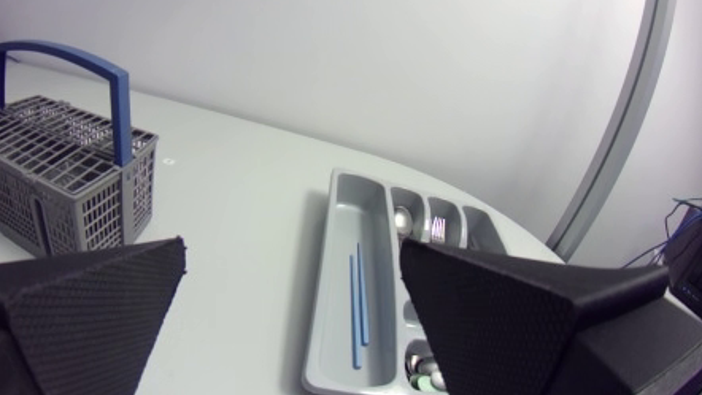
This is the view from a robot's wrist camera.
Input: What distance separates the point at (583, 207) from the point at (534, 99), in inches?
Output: 11.3 in
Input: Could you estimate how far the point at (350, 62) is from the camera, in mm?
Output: 725 mm
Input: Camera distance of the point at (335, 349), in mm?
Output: 345 mm
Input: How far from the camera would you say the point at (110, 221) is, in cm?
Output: 29.2 cm
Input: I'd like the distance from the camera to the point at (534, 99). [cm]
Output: 76.7 cm
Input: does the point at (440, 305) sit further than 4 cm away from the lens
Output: yep
